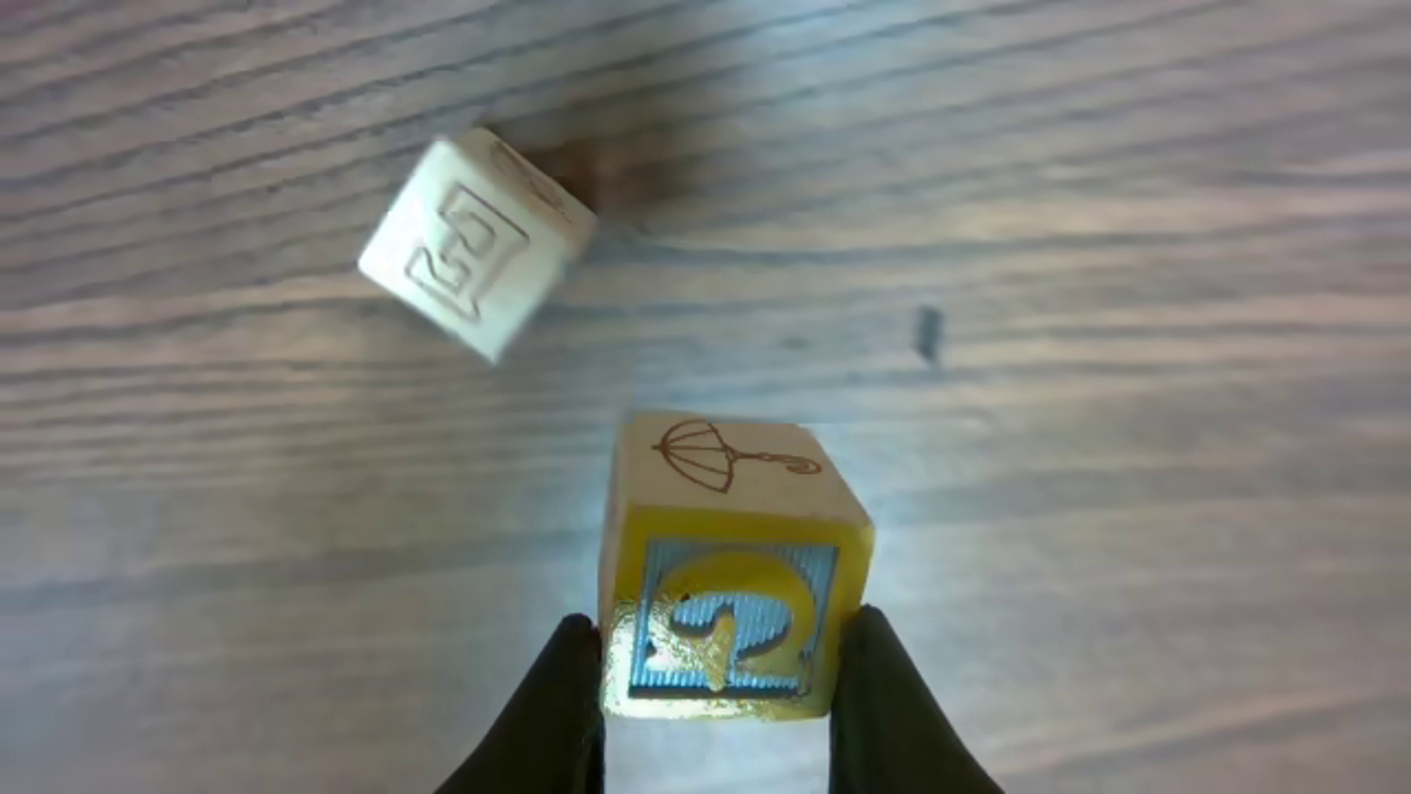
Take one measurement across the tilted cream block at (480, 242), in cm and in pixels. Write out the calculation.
True span ≈ 3.0 cm
Opposite edges: (405, 186), (547, 293)
Span in the image = √((547 − 405)² + (293 − 186)²) = 178 px
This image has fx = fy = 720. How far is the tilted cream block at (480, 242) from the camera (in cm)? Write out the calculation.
Depth = focal length × true span ÷ span in the image = 720 × 3.0 ÷ 178 = 12.1 cm
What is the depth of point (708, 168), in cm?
15.1
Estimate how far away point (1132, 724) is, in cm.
22.3
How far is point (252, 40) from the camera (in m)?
0.139
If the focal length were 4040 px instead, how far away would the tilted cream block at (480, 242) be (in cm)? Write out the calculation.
Depth = focal length × true span ÷ span in the image = 4040 × 3.0 ÷ 178 = 68.1 cm
